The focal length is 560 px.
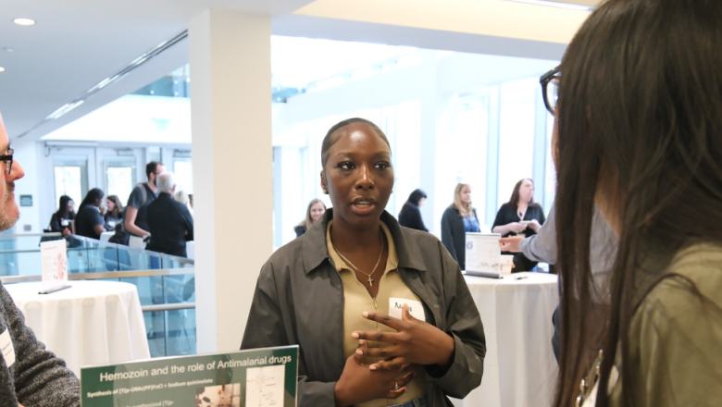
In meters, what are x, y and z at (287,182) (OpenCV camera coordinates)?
(-2.35, -0.66, 17.75)

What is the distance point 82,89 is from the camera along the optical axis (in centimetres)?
772

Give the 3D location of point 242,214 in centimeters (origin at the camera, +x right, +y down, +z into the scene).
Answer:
(-90, 8, 425)

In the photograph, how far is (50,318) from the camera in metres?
3.30

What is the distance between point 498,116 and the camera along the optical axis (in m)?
9.87

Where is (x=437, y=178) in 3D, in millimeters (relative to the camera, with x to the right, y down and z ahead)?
(1448, -483, 10562)

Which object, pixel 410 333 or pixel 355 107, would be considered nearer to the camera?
pixel 410 333

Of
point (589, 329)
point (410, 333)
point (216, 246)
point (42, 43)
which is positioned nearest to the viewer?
point (589, 329)

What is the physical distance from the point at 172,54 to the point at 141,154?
31.7 feet

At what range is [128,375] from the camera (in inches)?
36.7

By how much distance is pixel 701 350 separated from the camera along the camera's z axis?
52 centimetres

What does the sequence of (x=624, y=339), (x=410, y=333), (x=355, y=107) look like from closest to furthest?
1. (x=624, y=339)
2. (x=410, y=333)
3. (x=355, y=107)

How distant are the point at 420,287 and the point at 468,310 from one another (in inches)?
6.9

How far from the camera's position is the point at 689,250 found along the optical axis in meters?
0.54

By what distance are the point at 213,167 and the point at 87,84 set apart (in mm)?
4333

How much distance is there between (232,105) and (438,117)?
6.81 metres

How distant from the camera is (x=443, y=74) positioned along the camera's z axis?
10484 mm

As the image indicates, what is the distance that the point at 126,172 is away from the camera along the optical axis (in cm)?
1438

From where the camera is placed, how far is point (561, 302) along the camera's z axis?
0.69 meters

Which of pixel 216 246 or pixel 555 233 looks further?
pixel 216 246

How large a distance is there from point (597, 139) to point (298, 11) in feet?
13.5

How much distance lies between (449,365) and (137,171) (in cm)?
1445

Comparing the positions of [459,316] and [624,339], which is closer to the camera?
[624,339]
